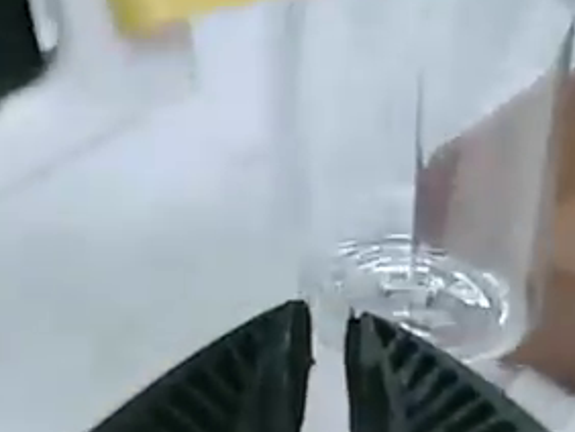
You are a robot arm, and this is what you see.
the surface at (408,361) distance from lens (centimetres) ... 12.3
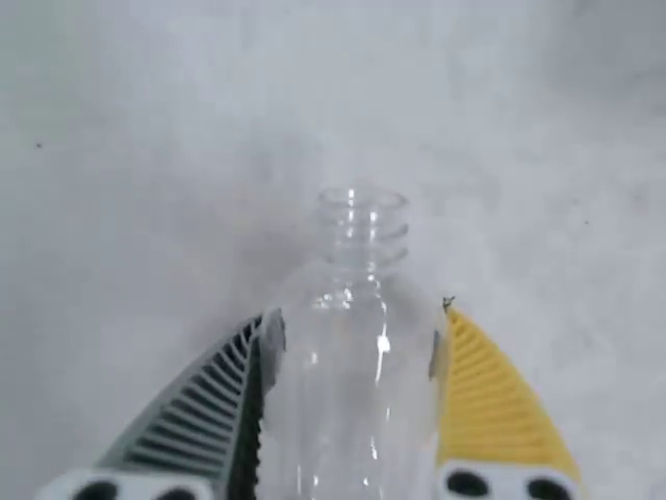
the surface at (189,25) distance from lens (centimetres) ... 13.9
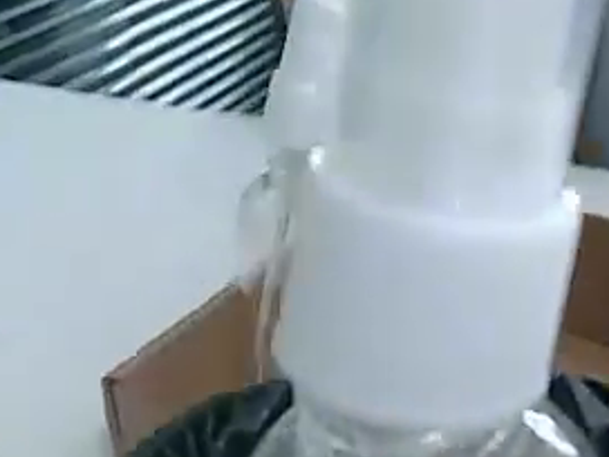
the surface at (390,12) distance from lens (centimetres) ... 8.4
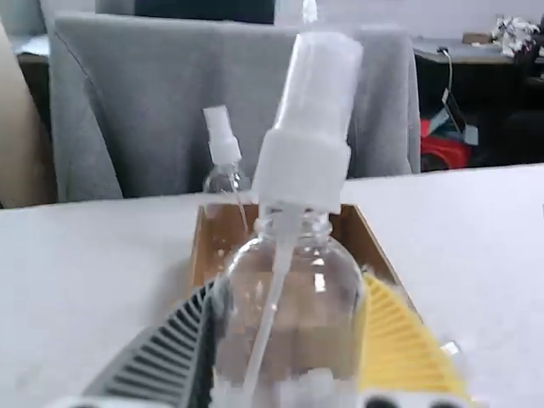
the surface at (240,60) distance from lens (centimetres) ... 51.7
